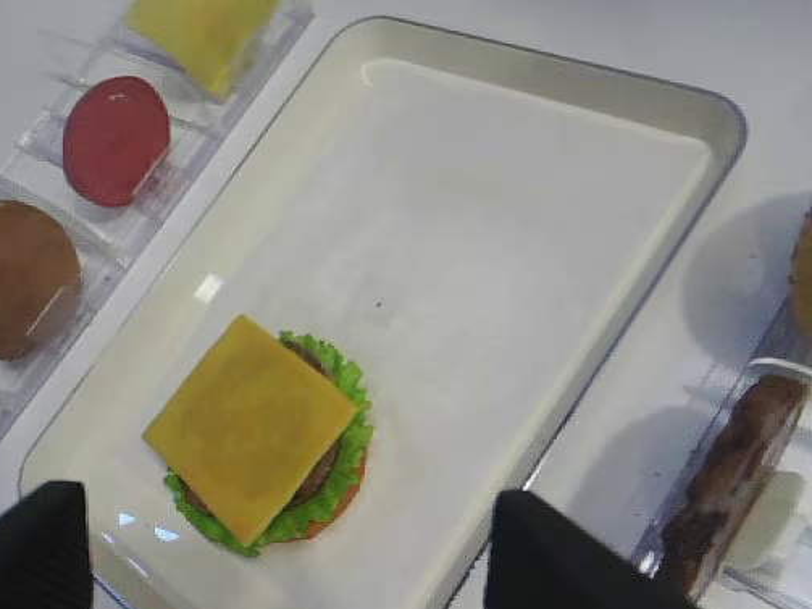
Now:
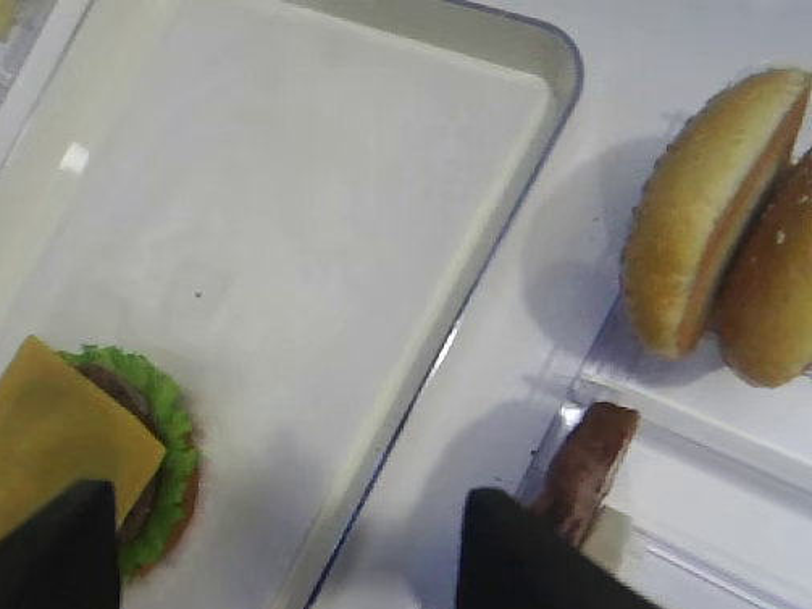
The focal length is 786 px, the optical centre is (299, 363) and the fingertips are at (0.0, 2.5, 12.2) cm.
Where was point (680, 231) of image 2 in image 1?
out of view
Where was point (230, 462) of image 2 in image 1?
[398, 445]
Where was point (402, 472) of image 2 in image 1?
[564, 464]
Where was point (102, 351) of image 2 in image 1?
[296, 338]
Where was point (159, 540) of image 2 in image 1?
[333, 501]
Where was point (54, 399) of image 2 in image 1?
[259, 367]
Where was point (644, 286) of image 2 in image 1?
out of view
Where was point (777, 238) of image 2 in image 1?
out of view
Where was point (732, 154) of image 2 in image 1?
out of view
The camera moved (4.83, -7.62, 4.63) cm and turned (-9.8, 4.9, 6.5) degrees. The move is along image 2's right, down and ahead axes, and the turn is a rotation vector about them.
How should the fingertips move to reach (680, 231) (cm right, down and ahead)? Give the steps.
In image 1: out of view, so can't triangulate
Estimated depth ≈ 22.6 cm
Right of the camera ≈ 10.8 cm
Down from the camera ≈ -3.8 cm
From the fingertips = (right, down, depth) - fingertips = (10.8, -3.8, 22.6) - (0.0, 2.5, 12.2) = (10.8, -6.3, 10.4) cm
Would closing now pinch that exact spot? no
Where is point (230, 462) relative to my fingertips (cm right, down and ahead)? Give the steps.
In image 1: (398, 445)
Lens distortion: small
With the camera's turn undone = (398, 445) rotated by (9.8, -4.9, -6.5) degrees = (331, 302)
Shift in y = 302 - 462 = -160 px
Pixels from centre = 302 - 363 = -61 px
Depth = (focal length * move down - pixels from centre * move ahead) / shift = (786 * (-7.62) - (-61) * 4.63) / (-160) = (-5989.32 - (-282.43)) / (-160) = -5706.89 / (-160) = 35.7 cm
Right of the camera = (x - centre x) * depth / focal length = (230 - 299) * 35.7 / 786 = -3.1 cm
Down from the camera = (y - centre y) * depth / focal length = (462 - 363) * 35.7 / 786 = 4.5 cm
From the fingertips = (right, down, depth) - fingertips = (-3.1, 4.5, 35.7) - (0.0, 2.5, 12.2) = (-3.1, 2.0, 23.5) cm
Would closing now pinch that exact spot? no
